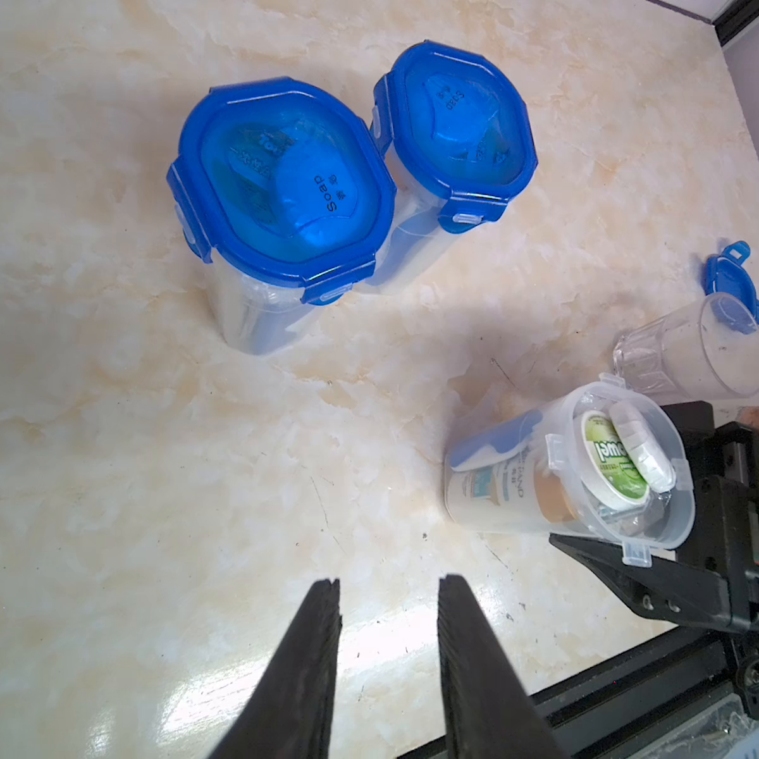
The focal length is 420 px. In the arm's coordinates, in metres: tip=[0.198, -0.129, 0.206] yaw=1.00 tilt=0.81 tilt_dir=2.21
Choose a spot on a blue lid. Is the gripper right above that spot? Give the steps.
Blue lid: pixel (284, 191)
Spot straight below the gripper: (279, 533)
Gap right in the picture ≈ -0.023 m
Gap up in the picture ≈ 0.129 m
Picture right, in the arm's axes = (cos(yaw), sin(yaw)) = (cos(1.00), sin(1.00)) = (0.540, 0.841)
Picture up, in the arm's axes = (-sin(yaw), cos(yaw)) = (-0.841, 0.540)
Move = gap right × picture right + gap up × picture up = -0.023 × (0.540, 0.841) + 0.129 × (-0.841, 0.540) = (-0.121, 0.050) m
Goal = tip + move = (0.198, -0.129) + (-0.121, 0.050) = (0.077, -0.079) m
Distance to move = √((-0.121)² + 0.050²) = 0.131 m
Lined up (within 0.02 m)? 0.131 ≥ 0.02, so no
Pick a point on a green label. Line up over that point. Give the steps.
Green label: pixel (617, 467)
Spot straight below the gripper: (279, 533)
Gap right in the picture ≈ 0.142 m
Gap up in the picture ≈ 0.033 m
Picture right, in the arm's axes = (cos(yaw), sin(yaw)) = (cos(1.00), sin(1.00)) = (0.540, 0.841)
Picture up, in the arm's axes = (-sin(yaw), cos(yaw)) = (-0.841, 0.540)
Move = gap right × picture right + gap up × picture up = 0.142 × (0.540, 0.841) + 0.033 × (-0.841, 0.540) = (0.049, 0.137) m
Goal = tip + move = (0.198, -0.129) + (0.049, 0.137) = (0.247, 0.008) m
Distance to move = √(0.049² + 0.137²) = 0.145 m
Lined up already (within 0.02 m)? 0.145 ≥ 0.02, so no
